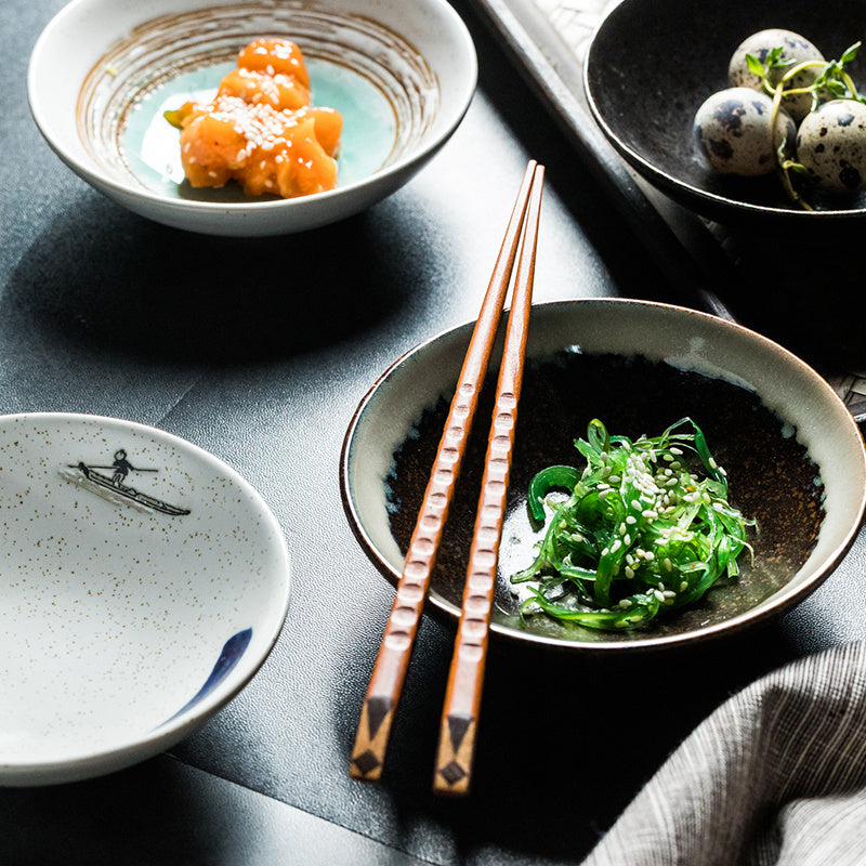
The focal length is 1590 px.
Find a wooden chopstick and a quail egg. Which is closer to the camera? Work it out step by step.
Wooden chopstick: at (485, 538), depth ≈ 37.0 cm
Quail egg: at (742, 132), depth ≈ 50.7 cm
Depths: 37.0 < 50.7
Closer to the camera: wooden chopstick
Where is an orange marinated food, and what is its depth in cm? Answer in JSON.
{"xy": [262, 128], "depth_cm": 52.8}
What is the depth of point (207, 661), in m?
0.392
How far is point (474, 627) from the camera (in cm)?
35.1
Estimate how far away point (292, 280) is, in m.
0.526
